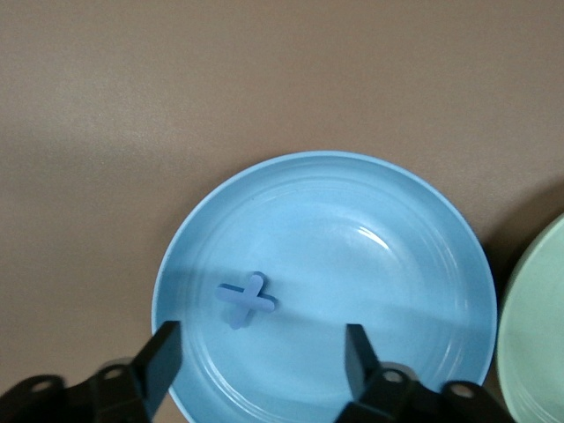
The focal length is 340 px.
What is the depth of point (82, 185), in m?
0.215
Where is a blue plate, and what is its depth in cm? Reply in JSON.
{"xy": [314, 242], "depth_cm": 21.1}
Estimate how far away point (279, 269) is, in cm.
21.1
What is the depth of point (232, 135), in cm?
21.1
